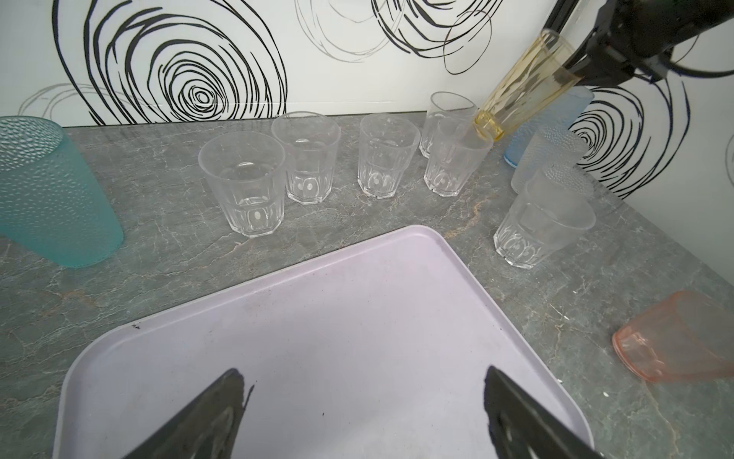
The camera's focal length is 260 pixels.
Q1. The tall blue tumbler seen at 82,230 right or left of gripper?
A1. left

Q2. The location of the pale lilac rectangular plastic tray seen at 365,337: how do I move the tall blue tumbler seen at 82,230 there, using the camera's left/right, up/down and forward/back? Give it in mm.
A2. right 263, down 102, forward 23

